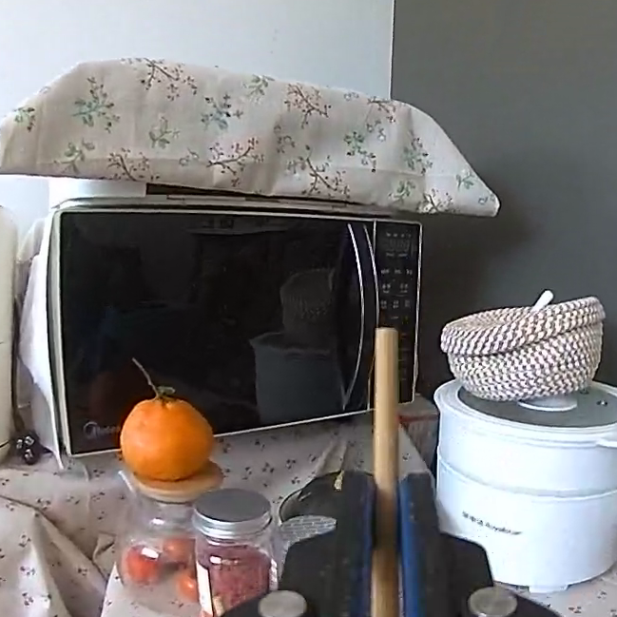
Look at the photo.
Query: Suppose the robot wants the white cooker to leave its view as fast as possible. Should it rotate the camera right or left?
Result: left
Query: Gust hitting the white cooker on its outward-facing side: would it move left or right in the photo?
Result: left
